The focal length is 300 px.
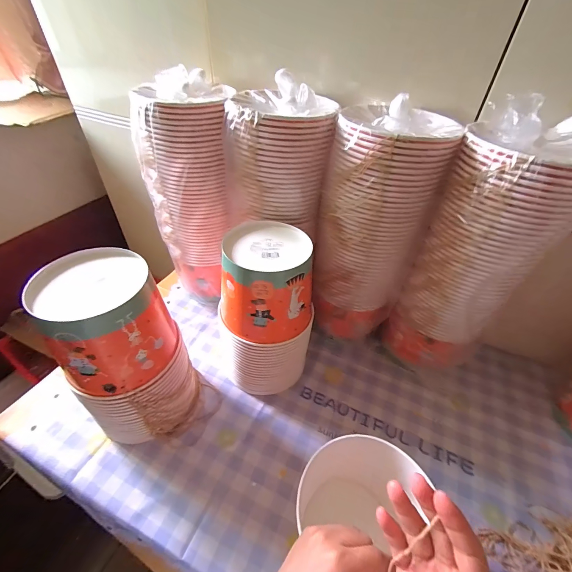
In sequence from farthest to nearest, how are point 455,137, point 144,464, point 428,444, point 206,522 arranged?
point 428,444, point 144,464, point 206,522, point 455,137

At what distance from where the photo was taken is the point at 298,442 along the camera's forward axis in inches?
20.01

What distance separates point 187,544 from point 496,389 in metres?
0.608

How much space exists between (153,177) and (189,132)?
11.7 cm

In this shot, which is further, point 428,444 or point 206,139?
point 428,444

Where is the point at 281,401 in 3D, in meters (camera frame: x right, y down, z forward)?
(-0.008, 0.217, 0.560)

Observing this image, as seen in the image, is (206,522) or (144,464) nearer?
(206,522)

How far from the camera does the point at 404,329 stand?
0.550 meters

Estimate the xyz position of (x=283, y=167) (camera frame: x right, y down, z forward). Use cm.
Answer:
(-0.3, -17.7, 44.4)

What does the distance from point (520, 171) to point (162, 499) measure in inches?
24.79

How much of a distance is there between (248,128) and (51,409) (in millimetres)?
572

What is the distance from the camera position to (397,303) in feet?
1.781

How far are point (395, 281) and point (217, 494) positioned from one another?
0.445 m

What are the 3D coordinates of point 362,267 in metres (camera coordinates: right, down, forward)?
(0.127, -0.030, 0.490)

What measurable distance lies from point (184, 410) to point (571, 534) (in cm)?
59.8

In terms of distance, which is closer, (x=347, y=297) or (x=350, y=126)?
(x=350, y=126)

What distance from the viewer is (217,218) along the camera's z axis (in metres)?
0.565

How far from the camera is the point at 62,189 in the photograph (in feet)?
3.531

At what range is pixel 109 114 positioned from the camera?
964 millimetres

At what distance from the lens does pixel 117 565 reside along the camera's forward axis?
0.956 m

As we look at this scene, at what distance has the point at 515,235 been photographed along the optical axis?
360 mm

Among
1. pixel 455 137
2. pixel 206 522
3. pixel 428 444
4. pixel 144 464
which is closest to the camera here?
pixel 455 137

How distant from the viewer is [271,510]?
434 millimetres
